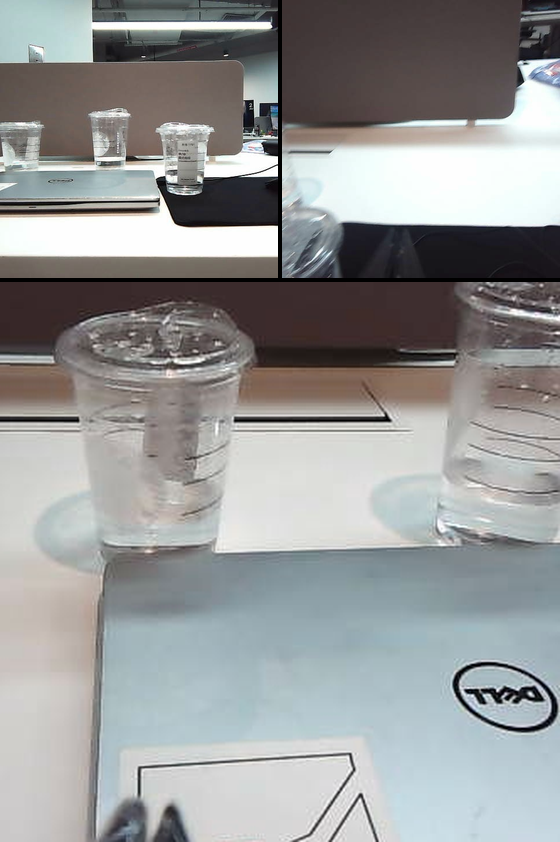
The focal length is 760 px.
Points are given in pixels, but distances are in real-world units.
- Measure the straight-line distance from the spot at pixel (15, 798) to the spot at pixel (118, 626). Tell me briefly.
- About 8.9 centimeters.
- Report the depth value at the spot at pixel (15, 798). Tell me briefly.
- Close to 28.3 centimeters.
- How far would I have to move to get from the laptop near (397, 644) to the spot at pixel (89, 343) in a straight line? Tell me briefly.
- ~20.1 centimeters
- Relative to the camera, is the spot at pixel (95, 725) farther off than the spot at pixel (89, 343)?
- No
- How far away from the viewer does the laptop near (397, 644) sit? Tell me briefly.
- The depth is 34.7 centimeters.
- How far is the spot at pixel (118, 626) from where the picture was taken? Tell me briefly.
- 34.5 centimeters or so.
